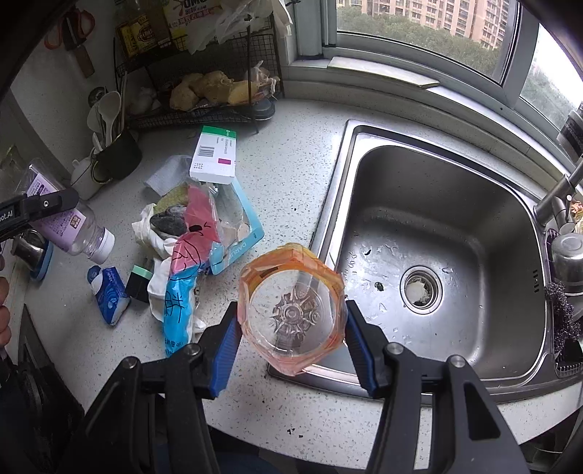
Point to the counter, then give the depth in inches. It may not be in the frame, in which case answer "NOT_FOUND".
(292, 175), 11.7 in
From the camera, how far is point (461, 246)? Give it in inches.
16.7
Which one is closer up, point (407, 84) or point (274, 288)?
point (274, 288)
